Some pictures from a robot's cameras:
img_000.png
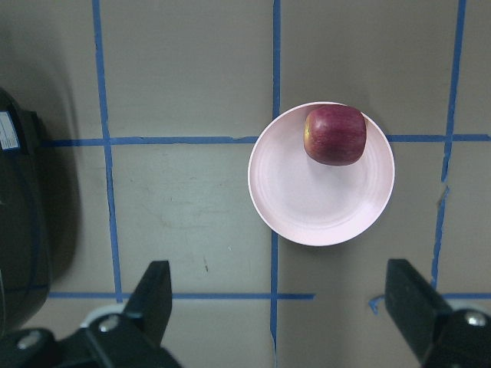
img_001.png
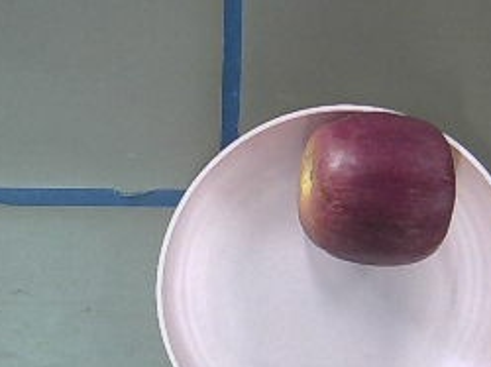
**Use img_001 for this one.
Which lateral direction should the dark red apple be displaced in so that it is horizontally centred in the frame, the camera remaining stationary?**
left

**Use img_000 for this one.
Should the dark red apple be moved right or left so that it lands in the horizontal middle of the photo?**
left

